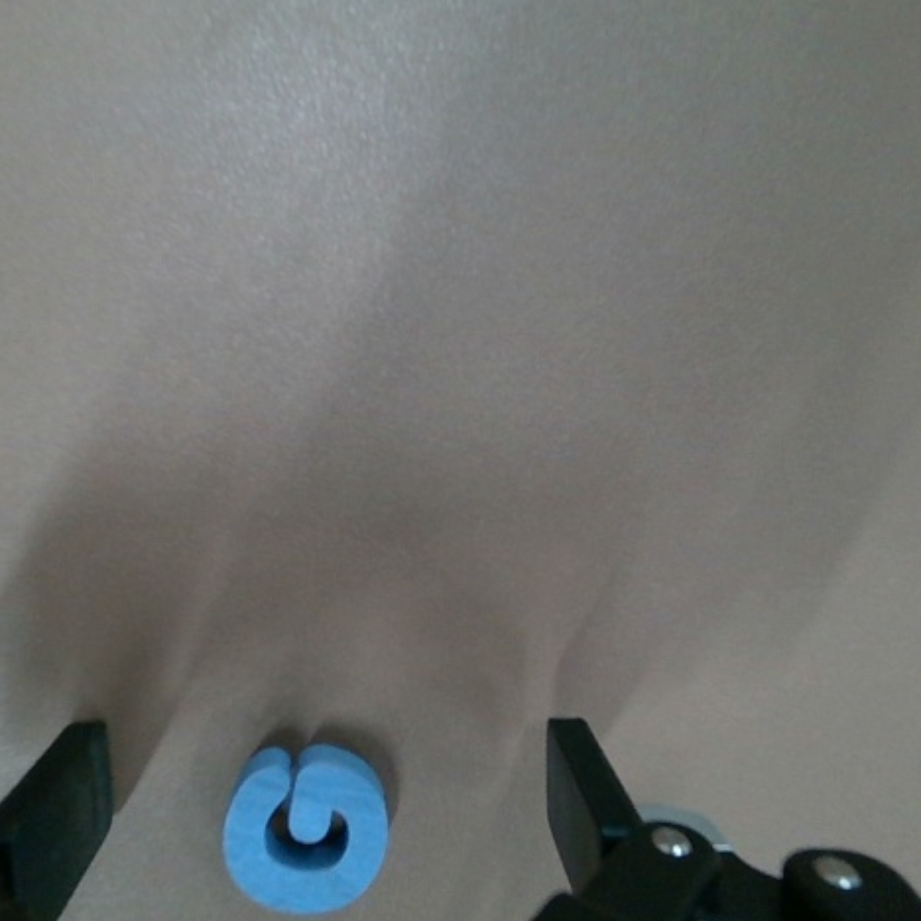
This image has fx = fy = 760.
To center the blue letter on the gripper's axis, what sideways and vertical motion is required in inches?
0.1 inches to the left, then 0.3 inches down
